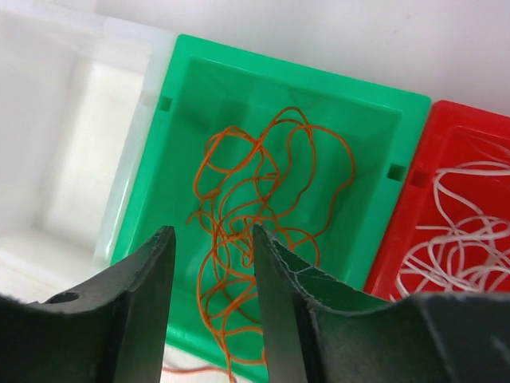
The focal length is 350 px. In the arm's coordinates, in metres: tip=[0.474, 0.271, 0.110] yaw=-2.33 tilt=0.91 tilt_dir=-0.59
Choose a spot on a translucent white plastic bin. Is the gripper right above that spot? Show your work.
Translucent white plastic bin: at (66, 65)
Spot straight below the gripper: (240, 217)
Gap right in the image: about -0.130 m
Gap up in the image: about 0.112 m
Image right, in the arm's axes = (cos(yaw), sin(yaw)) = (cos(-2.33), sin(-2.33)) = (-0.688, -0.725)
Image up, in the arm's axes = (-sin(yaw), cos(yaw)) = (0.725, -0.688)
Move = gap right * image right + gap up * image up = -0.130 * (-0.688, -0.725) + 0.112 * (0.725, -0.688) = (0.171, 0.017) m
New position = tip + move = (0.474, 0.271) + (0.171, 0.017) = (0.645, 0.288) m
Length of the move = sqrt(0.171^2 + 0.017^2) = 0.172 m
Lined up (within 0.02 m)? 0.172 >= 0.02, so no
